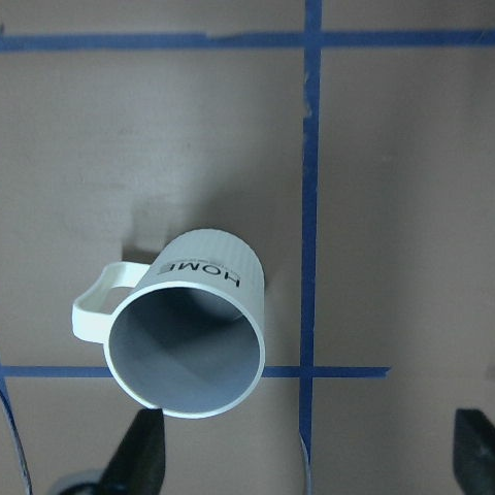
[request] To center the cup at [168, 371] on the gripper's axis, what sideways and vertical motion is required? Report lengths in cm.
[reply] It's 6.8cm to the left and 2.0cm down.
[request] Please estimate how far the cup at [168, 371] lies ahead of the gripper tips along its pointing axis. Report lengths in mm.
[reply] About 100mm along the axis.
